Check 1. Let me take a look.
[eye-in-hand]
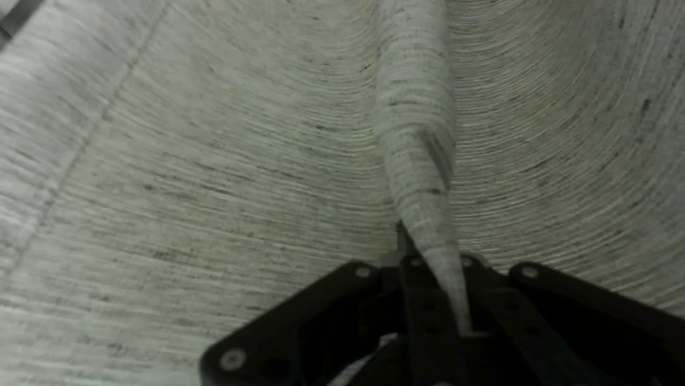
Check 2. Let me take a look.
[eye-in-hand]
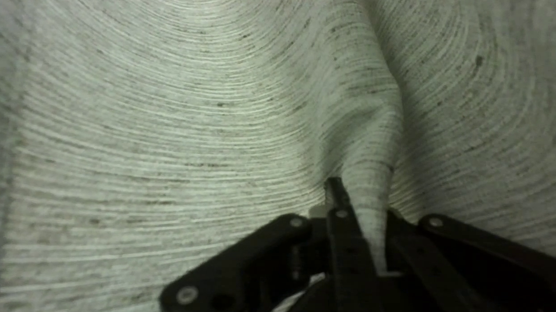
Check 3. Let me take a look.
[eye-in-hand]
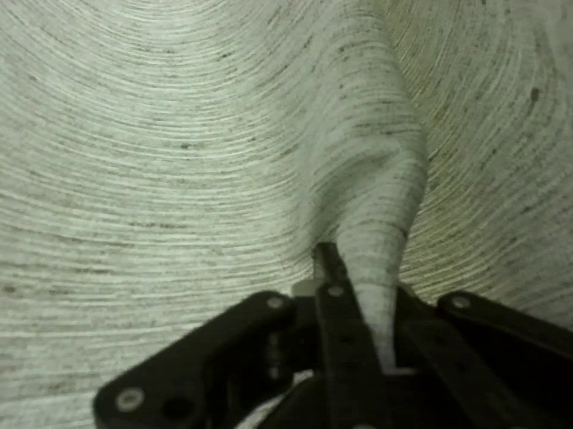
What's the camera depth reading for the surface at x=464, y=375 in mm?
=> 89 millimetres
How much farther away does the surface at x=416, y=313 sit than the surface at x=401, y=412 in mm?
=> 33 millimetres
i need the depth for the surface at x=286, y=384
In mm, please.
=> 122 millimetres
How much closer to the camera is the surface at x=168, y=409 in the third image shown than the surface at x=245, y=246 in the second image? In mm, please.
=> 21 millimetres
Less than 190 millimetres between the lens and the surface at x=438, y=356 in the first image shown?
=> Yes
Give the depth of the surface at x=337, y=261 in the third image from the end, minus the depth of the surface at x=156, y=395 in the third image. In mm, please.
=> 114 millimetres
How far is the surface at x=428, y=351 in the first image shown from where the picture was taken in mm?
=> 80 millimetres
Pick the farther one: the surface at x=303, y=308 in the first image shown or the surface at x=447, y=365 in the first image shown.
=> The surface at x=303, y=308 in the first image shown
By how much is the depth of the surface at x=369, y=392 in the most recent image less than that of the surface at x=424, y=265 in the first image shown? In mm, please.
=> 45 millimetres
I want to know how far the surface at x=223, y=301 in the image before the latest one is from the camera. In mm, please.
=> 87 millimetres
